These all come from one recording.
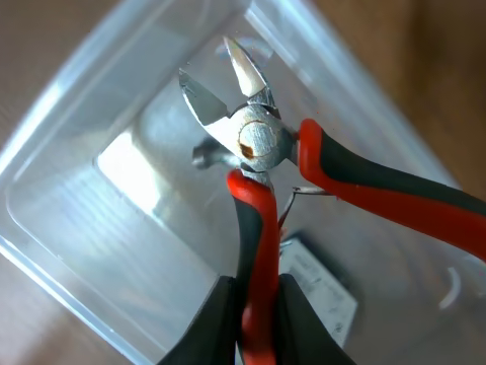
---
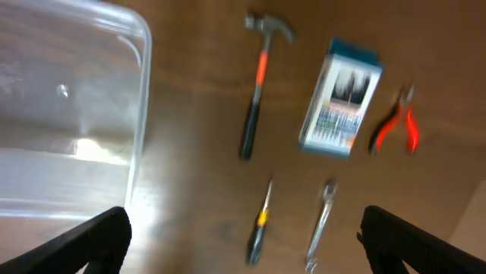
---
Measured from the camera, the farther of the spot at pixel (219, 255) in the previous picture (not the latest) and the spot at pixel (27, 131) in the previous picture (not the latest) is the spot at pixel (219, 255) in the previous picture (not the latest).
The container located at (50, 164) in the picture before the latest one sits 26.0 cm from the camera.
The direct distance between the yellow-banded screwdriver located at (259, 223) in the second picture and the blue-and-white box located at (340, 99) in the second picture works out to 21.3 cm.
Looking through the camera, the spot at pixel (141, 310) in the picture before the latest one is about 30.0 cm away.
